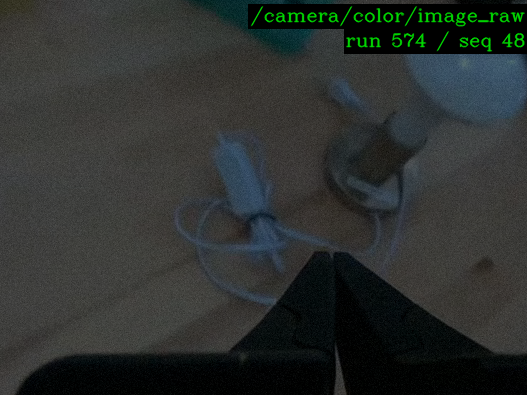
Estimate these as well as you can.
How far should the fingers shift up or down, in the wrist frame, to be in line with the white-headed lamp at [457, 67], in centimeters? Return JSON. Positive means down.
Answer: {"down_cm": -4.4}
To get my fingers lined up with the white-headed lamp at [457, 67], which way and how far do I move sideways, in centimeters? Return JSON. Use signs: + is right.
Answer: {"right_cm": 9.8}
